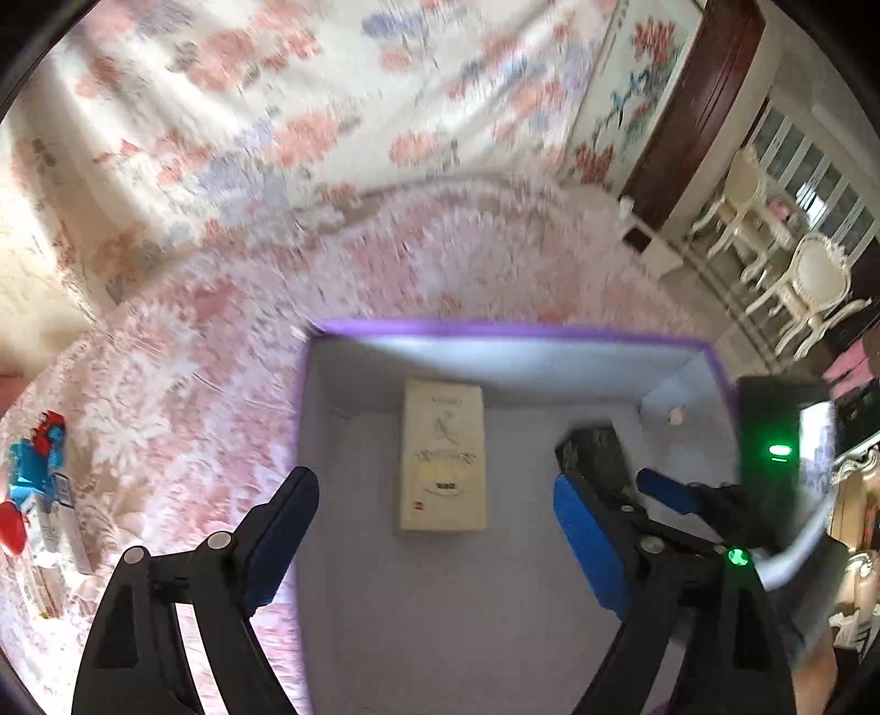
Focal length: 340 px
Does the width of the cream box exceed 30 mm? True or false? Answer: True.
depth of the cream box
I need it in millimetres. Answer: Seen from the camera, the cream box lies at a depth of 199 mm.
